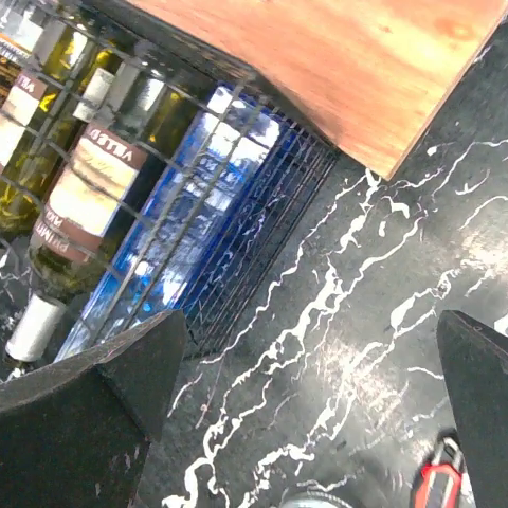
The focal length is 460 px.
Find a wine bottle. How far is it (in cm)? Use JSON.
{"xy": [132, 137], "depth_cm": 33.8}
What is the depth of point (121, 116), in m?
0.34
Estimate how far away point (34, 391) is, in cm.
8.0
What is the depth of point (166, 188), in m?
0.32
